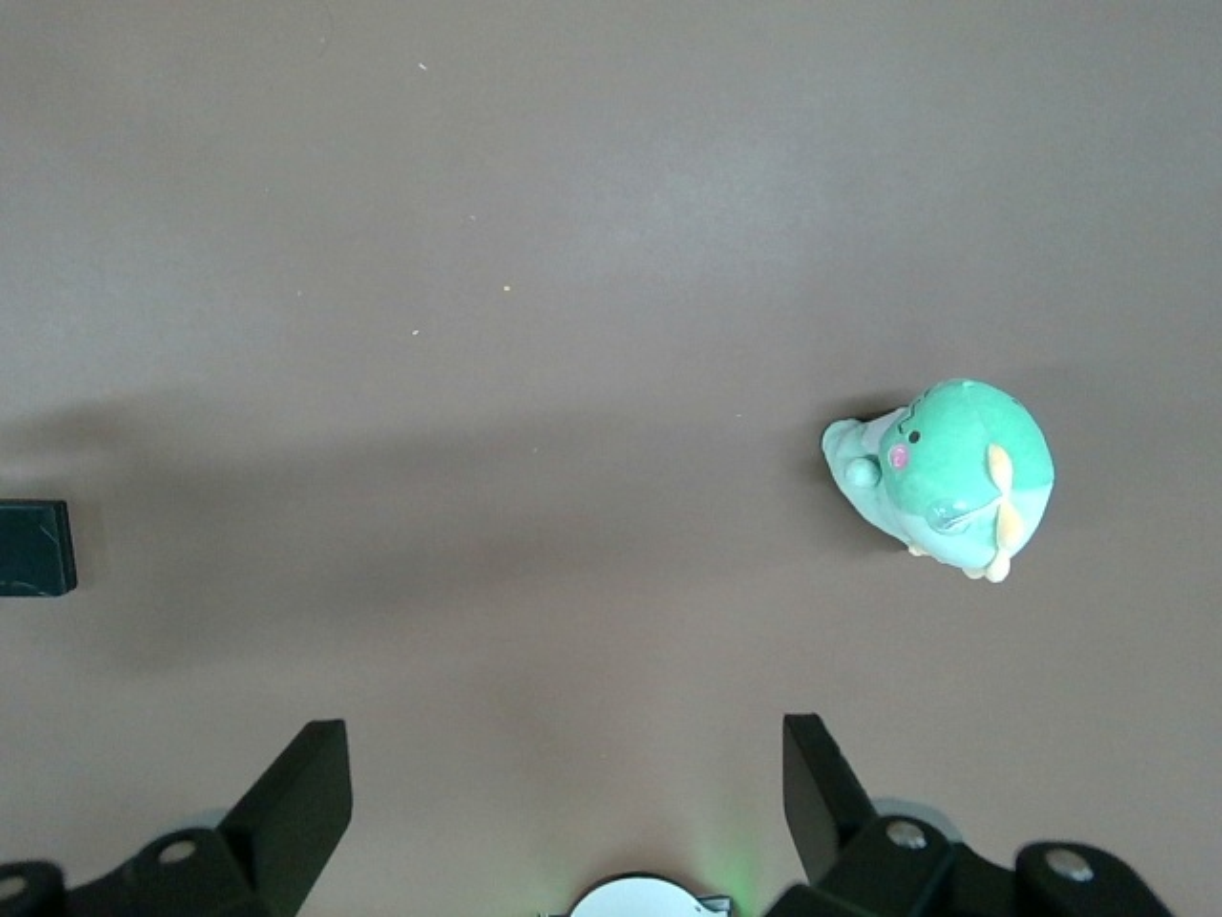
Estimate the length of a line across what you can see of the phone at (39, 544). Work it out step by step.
Actual span ≈ 8.8 cm
Endpoints: (39, 499), (39, 597)
Apparent span = 597 - 499 = 98 px
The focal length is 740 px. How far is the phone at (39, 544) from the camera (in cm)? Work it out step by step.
Distance = focal length · actual span / apparent span = 740 · 8.8 / 98 = 66.4 cm
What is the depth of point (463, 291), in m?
0.60
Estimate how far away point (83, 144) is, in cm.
57.2
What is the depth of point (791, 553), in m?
0.64
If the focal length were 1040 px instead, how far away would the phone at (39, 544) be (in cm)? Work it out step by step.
Distance = focal length · actual span / apparent span = 1040 · 8.8 / 98 = 93.4 cm
